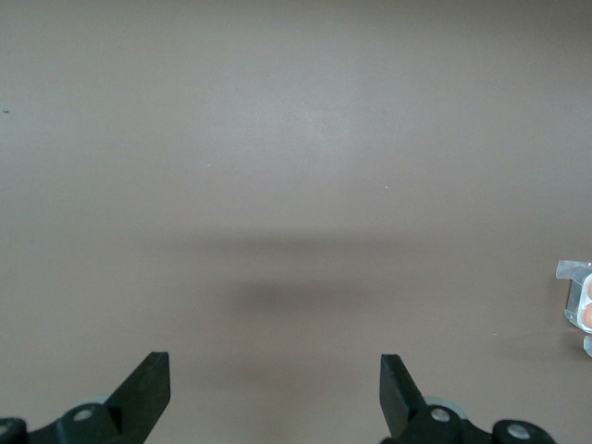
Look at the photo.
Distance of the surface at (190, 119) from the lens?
The distance between the lens and the surface at (190, 119) is 21.1 inches.
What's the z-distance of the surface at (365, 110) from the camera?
The depth of the surface at (365, 110) is 21.0 inches.
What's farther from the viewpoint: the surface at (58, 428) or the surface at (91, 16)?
Between the surface at (58, 428) and the surface at (91, 16), the more distant from the lens is the surface at (91, 16).
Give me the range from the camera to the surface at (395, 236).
The surface at (395, 236) is at a depth of 22.3 inches.
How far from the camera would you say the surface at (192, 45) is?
Looking through the camera, the surface at (192, 45) is about 20.4 inches away.
